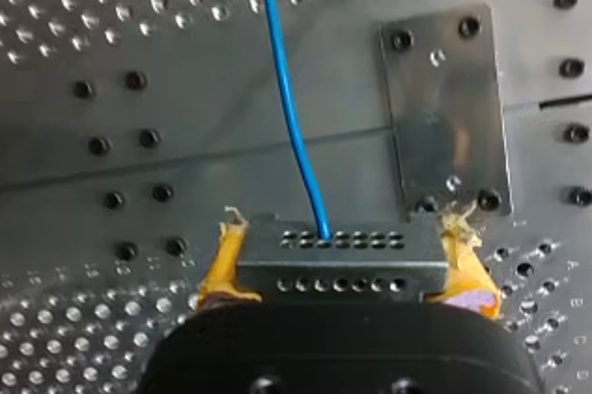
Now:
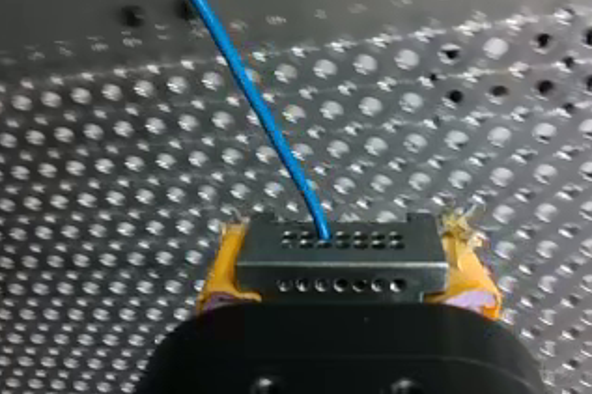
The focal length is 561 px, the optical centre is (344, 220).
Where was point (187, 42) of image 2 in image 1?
[170, 269]
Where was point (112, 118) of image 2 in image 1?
[99, 333]
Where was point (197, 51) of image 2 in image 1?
[178, 276]
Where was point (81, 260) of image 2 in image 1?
out of view
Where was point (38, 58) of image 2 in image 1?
[32, 281]
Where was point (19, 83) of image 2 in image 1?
[13, 301]
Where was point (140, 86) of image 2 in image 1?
[126, 306]
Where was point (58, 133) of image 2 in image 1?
[47, 345]
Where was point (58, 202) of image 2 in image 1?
out of view
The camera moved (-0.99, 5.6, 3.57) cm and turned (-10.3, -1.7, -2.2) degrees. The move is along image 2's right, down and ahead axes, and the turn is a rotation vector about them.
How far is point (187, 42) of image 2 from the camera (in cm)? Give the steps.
Same point in image 1: (170, 269)
Lens distortion: small
With the camera's turn undone = (170, 269) rotated by (10.3, 1.7, 2.2) degrees = (188, 162)
Parallax in y = 162 - 42 = 120 px
Pixels from centre = 162 - 220 = -58 px
Depth = (focal length · move down - pixels from centre · move ahead) / parallax = (561 · 5.6 - (-58) · 3.57) / 120 = (3141.6 - (-207.06)) / 120 = 3348.66 / 120 = 27.9 cm
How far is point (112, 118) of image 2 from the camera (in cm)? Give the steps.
Same point in image 1: (99, 333)
Lens distortion: small
With the camera's turn undone = (99, 333) rotated by (10.3, 1.7, 2.2) degrees = (121, 221)
Parallax in y = 221 - 118 = 103 px
Pixels from centre = 221 - 220 = 1 px
Depth = (focal length · move down - pixels from centre · move ahead) / parallax = (561 · 5.6 - 1 · 3.57) / 103 = (3141.6 - 3.57) / 103 = 3138.03 / 103 = 30.5 cm
